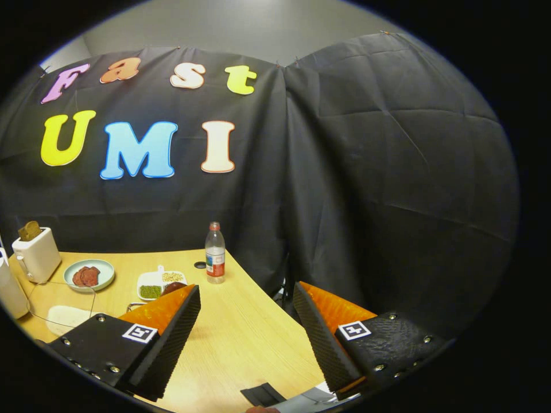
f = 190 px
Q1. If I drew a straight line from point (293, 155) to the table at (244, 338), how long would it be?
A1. 32.9 in

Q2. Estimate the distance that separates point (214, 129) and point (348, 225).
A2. 30.7 in

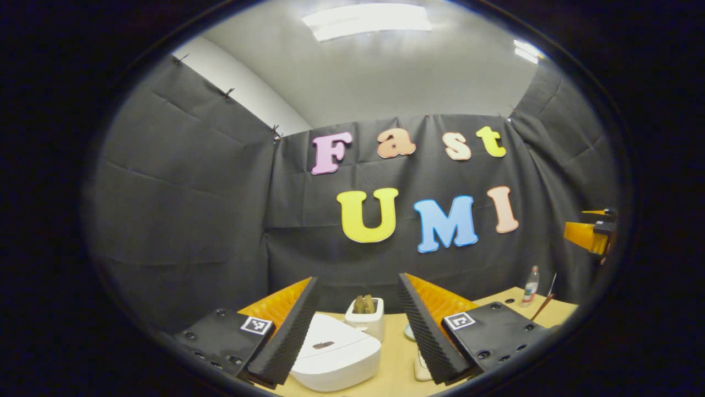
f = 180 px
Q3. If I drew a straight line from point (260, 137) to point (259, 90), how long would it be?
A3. 67.4 in

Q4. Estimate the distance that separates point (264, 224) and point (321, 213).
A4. 18.1 in

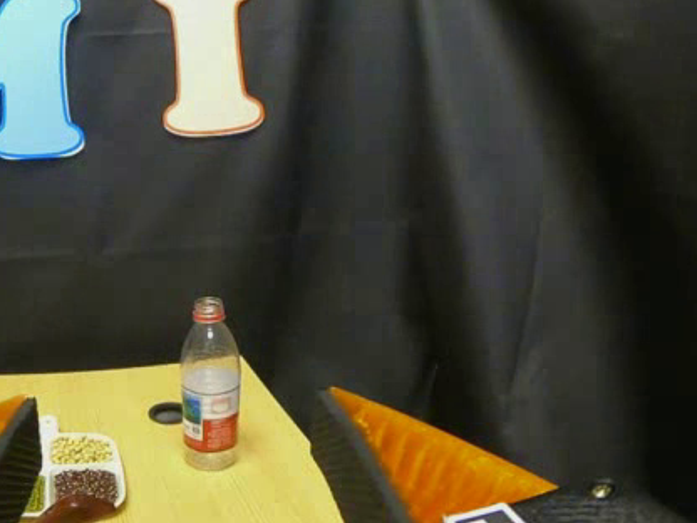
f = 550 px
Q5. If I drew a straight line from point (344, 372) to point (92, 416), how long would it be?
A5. 17.4 in

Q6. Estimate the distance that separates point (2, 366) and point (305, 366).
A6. 20.2 in

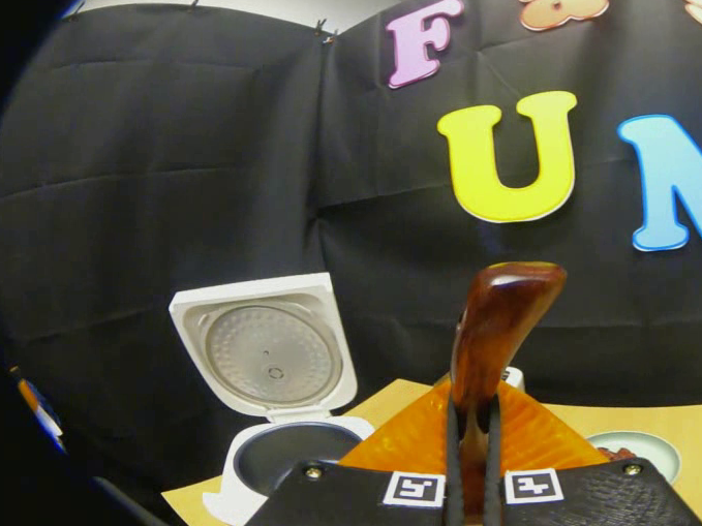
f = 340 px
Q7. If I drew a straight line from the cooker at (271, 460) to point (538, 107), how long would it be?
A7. 36.2 in

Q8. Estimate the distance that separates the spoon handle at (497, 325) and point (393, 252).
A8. 33.3 in

